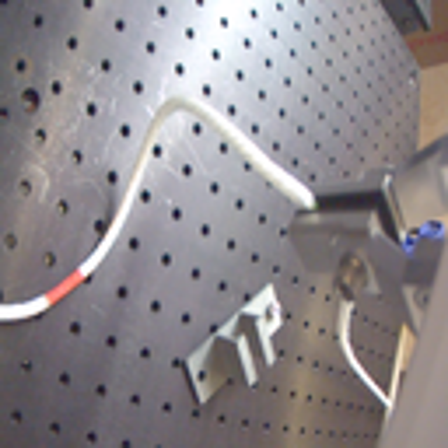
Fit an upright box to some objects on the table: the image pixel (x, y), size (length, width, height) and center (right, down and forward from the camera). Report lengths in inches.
1. silver metal bracket: [239, 344]; [3.5, 1.5, 1.1]; [0.7, 2.7, 10.5] in

